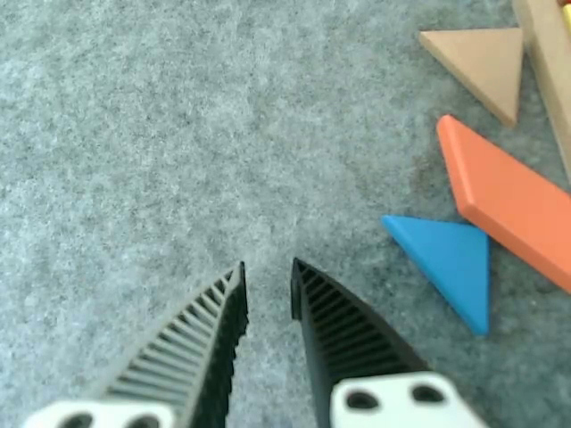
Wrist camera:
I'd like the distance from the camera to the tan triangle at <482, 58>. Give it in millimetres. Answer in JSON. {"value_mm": 135}
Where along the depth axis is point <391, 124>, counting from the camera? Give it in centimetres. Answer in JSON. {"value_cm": 14.3}
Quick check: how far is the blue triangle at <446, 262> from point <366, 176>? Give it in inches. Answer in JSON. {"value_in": 1.5}
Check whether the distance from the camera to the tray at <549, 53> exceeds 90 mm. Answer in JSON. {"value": true}
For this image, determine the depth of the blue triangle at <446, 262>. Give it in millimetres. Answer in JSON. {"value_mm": 124}
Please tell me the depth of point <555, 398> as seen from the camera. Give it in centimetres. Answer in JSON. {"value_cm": 12.0}
